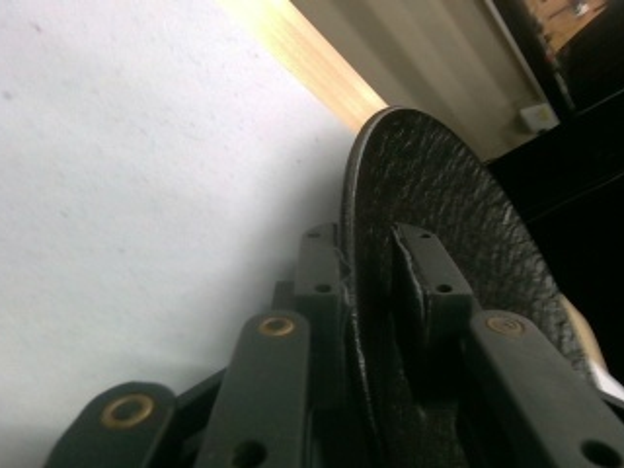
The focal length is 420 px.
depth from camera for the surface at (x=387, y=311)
9.3 centimeters.
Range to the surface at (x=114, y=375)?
6.4 centimeters.
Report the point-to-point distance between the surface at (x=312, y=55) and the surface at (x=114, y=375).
20.0 centimeters.
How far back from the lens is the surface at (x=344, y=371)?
7.2 centimeters.
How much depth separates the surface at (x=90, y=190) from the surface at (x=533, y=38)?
82.9 centimeters.
